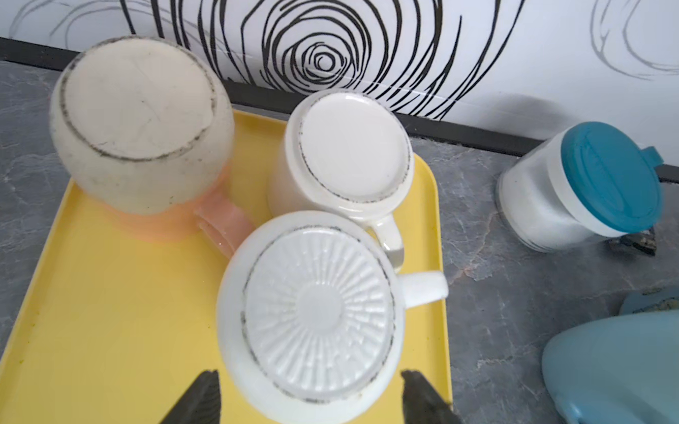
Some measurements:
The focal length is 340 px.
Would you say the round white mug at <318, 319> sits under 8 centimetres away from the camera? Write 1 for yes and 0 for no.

0

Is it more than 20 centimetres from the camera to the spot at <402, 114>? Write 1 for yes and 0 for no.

1

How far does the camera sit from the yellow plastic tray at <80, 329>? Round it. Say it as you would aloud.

Nineteen centimetres.

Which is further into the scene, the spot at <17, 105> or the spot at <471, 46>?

The spot at <471, 46>.

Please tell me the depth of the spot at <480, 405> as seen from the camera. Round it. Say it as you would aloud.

Twenty-seven centimetres.

